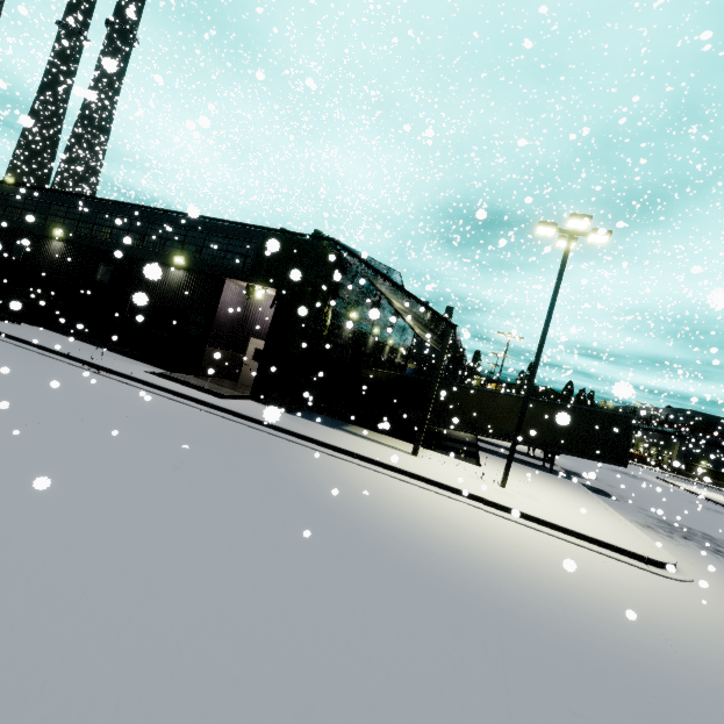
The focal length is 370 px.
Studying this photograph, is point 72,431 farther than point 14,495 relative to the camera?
Yes

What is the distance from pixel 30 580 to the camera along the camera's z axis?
12.7ft

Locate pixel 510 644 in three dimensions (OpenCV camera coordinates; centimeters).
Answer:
(202, 383, 508)

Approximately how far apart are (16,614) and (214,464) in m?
5.12

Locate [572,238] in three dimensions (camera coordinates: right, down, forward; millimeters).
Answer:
(7725, -4531, 13617)

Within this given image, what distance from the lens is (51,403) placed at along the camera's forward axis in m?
9.54

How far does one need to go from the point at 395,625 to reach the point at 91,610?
3407mm

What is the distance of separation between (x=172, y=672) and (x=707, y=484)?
261 ft

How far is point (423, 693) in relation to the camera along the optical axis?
151 inches

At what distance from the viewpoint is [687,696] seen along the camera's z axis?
5.02 m

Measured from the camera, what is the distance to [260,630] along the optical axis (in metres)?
4.05

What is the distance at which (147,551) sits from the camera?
15.9ft

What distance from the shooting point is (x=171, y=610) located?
3.98m

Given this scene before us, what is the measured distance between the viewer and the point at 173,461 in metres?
8.01

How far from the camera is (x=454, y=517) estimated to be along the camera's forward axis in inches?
377

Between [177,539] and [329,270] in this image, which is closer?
[177,539]

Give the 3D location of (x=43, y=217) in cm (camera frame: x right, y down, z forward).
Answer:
(-1915, -867, 2231)

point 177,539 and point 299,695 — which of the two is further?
point 177,539

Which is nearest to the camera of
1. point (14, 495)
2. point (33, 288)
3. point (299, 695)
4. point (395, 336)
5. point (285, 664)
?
point (299, 695)

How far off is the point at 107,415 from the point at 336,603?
831 cm

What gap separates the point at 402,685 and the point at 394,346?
29095 mm

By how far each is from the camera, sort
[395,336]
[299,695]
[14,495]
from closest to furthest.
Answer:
[299,695] → [14,495] → [395,336]

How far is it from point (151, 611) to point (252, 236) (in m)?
16.6
